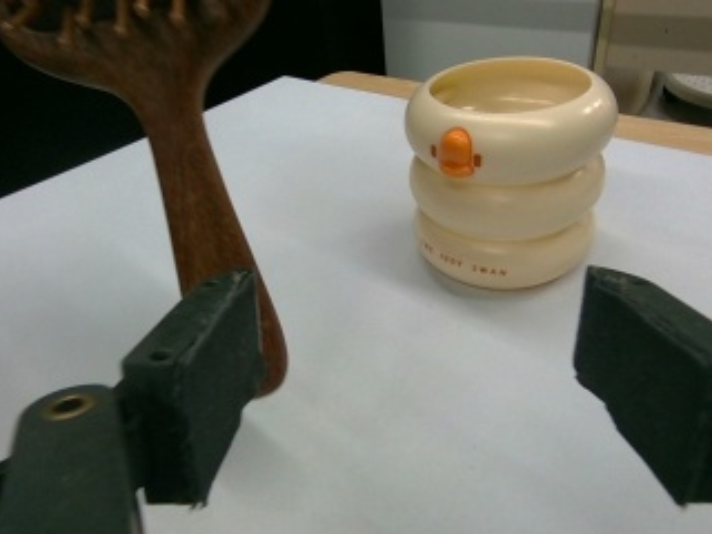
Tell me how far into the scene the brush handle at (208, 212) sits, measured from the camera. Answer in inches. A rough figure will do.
6

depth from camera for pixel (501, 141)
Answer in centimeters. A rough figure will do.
21

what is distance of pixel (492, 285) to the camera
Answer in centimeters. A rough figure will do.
26

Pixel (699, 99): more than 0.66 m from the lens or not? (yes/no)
Yes.

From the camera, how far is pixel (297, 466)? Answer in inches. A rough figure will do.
8

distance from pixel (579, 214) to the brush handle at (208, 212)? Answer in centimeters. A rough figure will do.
18

